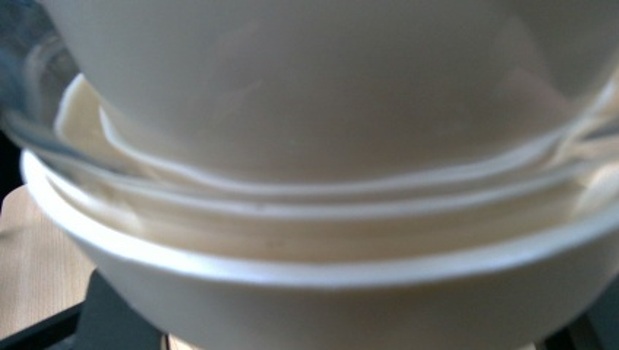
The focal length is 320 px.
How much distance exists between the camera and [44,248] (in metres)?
0.283

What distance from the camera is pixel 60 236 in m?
0.294

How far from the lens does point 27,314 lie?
231mm

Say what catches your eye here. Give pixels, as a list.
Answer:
- white paper cups (314, 241)

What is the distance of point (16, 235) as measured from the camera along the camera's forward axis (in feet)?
0.981

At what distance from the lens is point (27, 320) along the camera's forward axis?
22.8 cm

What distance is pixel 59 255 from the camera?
0.902 feet

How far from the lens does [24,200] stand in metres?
0.342
